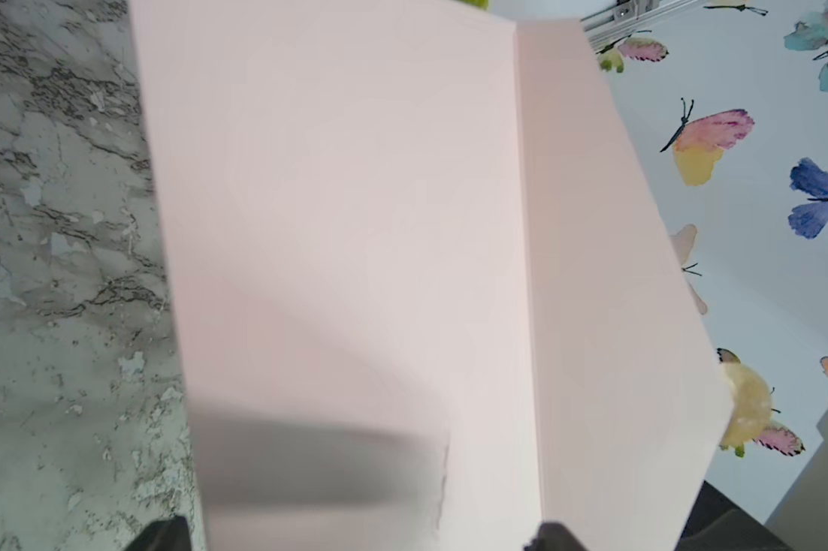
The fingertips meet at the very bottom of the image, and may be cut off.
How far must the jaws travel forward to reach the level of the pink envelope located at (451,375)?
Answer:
0.028 m
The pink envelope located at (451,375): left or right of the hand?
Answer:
right
